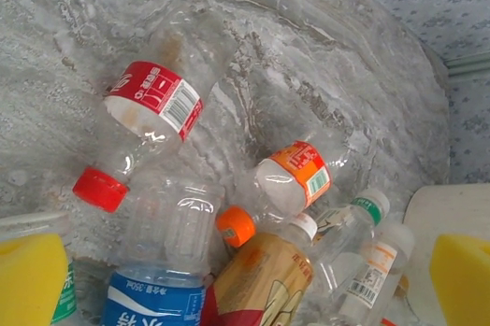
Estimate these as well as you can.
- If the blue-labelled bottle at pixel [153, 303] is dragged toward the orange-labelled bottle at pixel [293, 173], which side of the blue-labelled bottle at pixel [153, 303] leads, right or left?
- right
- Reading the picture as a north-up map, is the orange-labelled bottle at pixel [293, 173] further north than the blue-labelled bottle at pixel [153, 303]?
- yes
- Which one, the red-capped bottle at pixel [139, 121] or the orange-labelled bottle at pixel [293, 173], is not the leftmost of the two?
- the orange-labelled bottle
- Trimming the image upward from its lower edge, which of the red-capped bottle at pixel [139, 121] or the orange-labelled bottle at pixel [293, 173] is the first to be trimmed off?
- the orange-labelled bottle
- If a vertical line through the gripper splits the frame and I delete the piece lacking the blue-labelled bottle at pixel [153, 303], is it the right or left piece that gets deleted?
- right
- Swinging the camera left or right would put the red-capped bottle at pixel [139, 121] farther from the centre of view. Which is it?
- right
